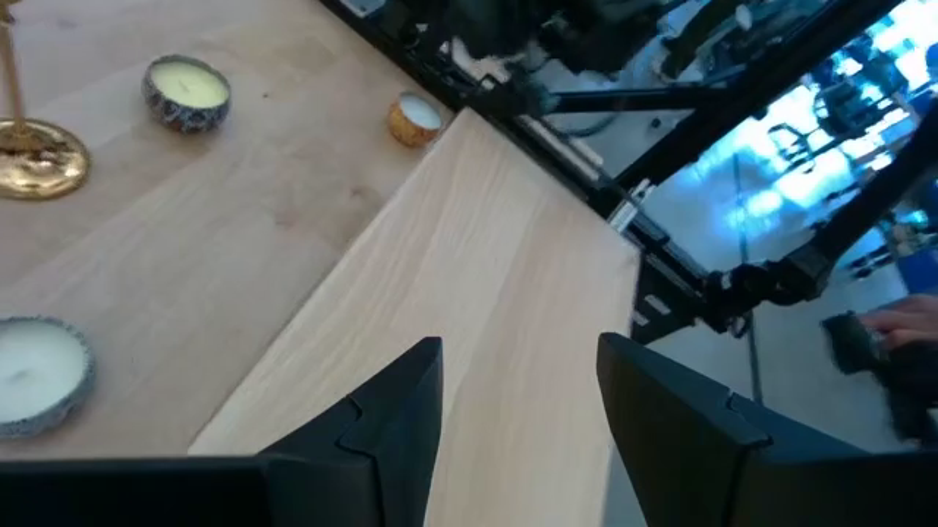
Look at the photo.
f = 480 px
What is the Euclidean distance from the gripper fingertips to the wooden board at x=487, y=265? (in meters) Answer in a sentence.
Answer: The separation between the fingertips and the wooden board at x=487, y=265 measures 0.201 m.
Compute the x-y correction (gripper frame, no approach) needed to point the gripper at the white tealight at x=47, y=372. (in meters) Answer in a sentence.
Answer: The sideways and vertical offset from the gripper's axis to the white tealight at x=47, y=372 is 0.239 m to the left and 0.083 m down.
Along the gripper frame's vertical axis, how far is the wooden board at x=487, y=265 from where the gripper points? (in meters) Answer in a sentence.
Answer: The up/down offset of the wooden board at x=487, y=265 from the tool axis, in the gripper's own frame, is 0.049 m down.
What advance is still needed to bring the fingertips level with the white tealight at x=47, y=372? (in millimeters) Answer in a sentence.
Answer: In the gripper's forward direction, the gap from the tips to the white tealight at x=47, y=372 measures 120 mm.
